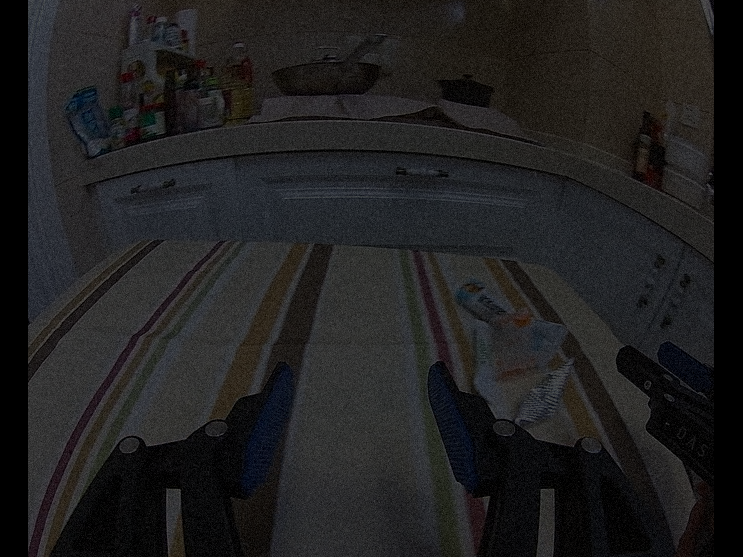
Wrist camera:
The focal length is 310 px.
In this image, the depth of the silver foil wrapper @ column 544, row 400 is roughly 7.8 in.
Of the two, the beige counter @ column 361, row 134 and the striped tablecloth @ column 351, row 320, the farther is the beige counter.
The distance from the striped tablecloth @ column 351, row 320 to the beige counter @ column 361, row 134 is 16.2 in.
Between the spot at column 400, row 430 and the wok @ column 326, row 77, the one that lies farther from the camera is the wok @ column 326, row 77.
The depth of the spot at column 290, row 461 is 6.6 in.
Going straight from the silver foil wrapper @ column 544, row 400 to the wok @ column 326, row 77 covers 30.8 in.
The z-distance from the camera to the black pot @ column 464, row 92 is 30.2 in.
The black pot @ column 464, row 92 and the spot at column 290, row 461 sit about 37.7 in from each other.
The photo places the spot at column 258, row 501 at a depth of 5.5 in.
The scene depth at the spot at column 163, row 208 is 22.1 in.
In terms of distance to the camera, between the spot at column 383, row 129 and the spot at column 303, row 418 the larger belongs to the spot at column 383, row 129.
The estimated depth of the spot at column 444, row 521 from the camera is 5.3 in.
